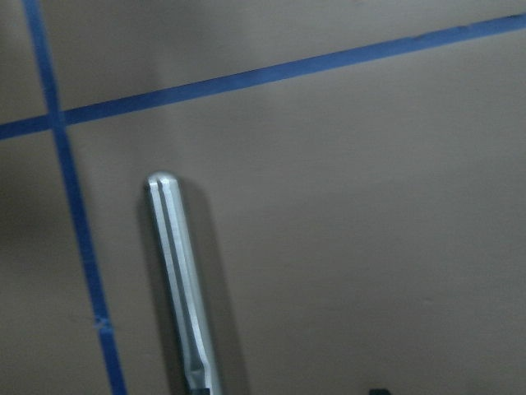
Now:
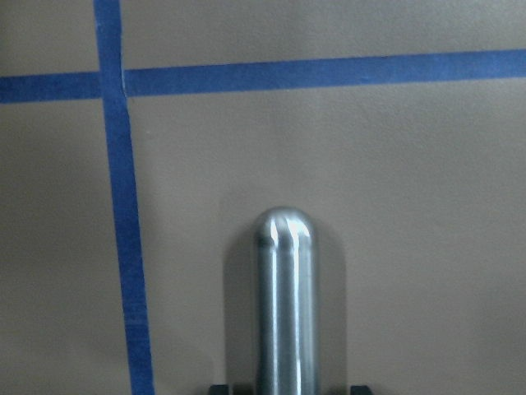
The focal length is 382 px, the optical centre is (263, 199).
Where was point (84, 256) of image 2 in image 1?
out of view
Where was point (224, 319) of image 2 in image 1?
[80, 268]
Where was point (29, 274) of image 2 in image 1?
out of view
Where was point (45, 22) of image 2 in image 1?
out of view
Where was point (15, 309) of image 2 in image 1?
out of view
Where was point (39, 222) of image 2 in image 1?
out of view
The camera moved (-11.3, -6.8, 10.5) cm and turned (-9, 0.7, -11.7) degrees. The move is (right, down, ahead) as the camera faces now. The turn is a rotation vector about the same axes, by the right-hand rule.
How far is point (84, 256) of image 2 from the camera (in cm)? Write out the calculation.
Match in image 1: out of view, so can't triangulate
Depth ≈ 15.0 cm
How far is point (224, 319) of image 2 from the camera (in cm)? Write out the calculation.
Match in image 1: (80, 268)
Lens distortion: small
With the camera's turn undone = (80, 268) rotated by (9, -0.7, 11.7) degrees = (72, 169)
Disparity in x = 72 - 224 = -152 px
Pixels from centre = 72 - 263 = -191 px
Depth = (focal length · move right - pixels from centre · move ahead) / disparity = (382 · (-11.3) - (-191) · 10.5) / (-152) = (-4316.6 - (-2005.5)) / (-152) = -2311.1 / (-152) = 15.2 cm
